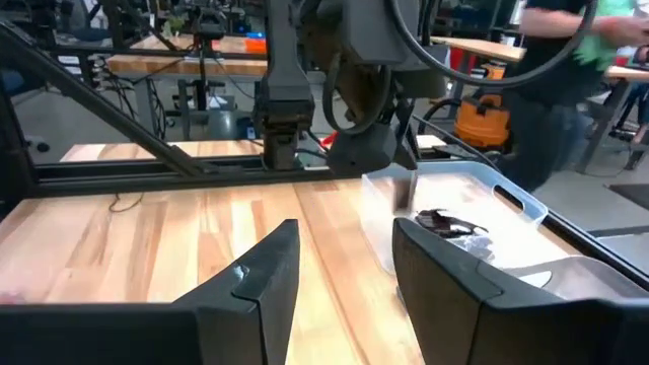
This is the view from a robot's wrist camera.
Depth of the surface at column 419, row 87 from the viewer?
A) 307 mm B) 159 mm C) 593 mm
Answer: A
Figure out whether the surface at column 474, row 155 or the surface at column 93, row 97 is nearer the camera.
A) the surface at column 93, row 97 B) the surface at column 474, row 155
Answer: A
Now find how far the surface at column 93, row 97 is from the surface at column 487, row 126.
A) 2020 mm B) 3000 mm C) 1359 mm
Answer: B
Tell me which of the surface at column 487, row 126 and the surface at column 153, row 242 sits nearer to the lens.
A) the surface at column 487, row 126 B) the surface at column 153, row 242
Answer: B
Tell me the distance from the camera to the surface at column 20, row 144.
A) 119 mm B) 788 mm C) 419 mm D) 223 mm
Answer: C
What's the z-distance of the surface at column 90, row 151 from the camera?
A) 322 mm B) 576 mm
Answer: B
